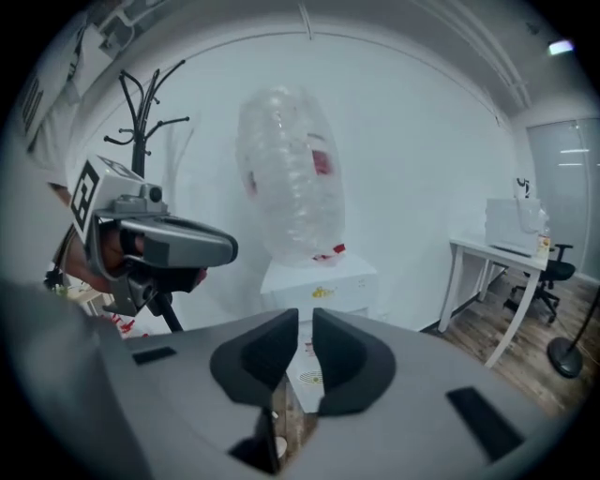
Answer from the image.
Q1. does pixel (250, 265) exceed 30 cm in distance from the camera
A1. yes

Q2. What's the difference between how far pixel (414, 157) is and how far pixel (301, 155) is from the camera in centimetres?
A2. Measured from the camera, pixel (414, 157) sits behind pixel (301, 155) by 26.8 cm.

Q3. distance camera pixel (212, 242)
I need it in centimetres.
A3. Seen from the camera, pixel (212, 242) lies at a depth of 11.1 cm.

Q4. Figure out whether pixel (233, 206) or pixel (290, 247) is nearer the camera.
A4. Depth-wise, of pixel (290, 247) and pixel (233, 206), the nearer is pixel (290, 247).

